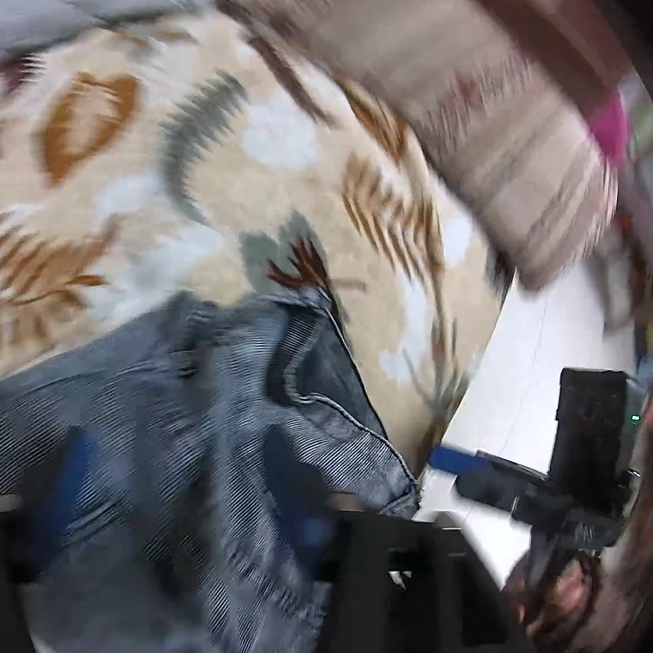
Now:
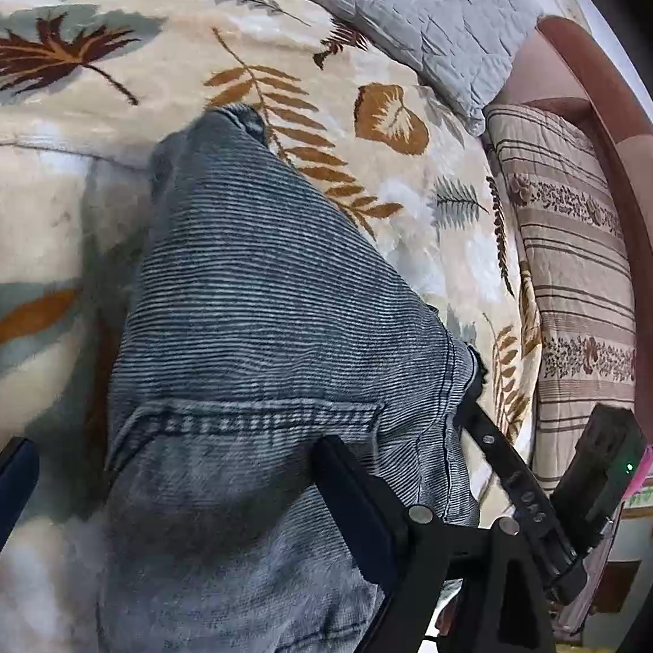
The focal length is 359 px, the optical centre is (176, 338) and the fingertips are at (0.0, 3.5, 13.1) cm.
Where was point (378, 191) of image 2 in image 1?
[91, 223]
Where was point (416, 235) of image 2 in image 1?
[144, 230]
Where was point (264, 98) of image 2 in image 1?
out of view
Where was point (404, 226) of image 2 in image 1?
[129, 233]
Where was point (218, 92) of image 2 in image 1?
out of view
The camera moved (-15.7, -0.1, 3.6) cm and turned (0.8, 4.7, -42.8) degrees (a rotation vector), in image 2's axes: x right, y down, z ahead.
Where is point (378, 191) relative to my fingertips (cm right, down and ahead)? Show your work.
In image 1: (91, 223)
Lens distortion: too large to triangulate
Depth by eye ≈ 21.7 cm
Right of the camera ≈ 14.8 cm
Down from the camera ≈ -10.8 cm
Offset = (right, down, depth) - fingertips = (14.8, -10.8, 21.7) - (0.0, 3.5, 13.1) = (14.8, -14.3, 8.6) cm
Between the fingers? no
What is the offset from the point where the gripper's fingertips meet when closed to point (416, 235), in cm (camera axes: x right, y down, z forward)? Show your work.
In image 1: (144, 230)
Lens distortion: too large to triangulate
Depth by eye ≈ 21.0 cm
Right of the camera ≈ 17.5 cm
Down from the camera ≈ -7.5 cm
Offset = (right, down, depth) - fingertips = (17.5, -7.5, 21.0) - (0.0, 3.5, 13.1) = (17.5, -11.0, 7.9) cm
Between the fingers? no
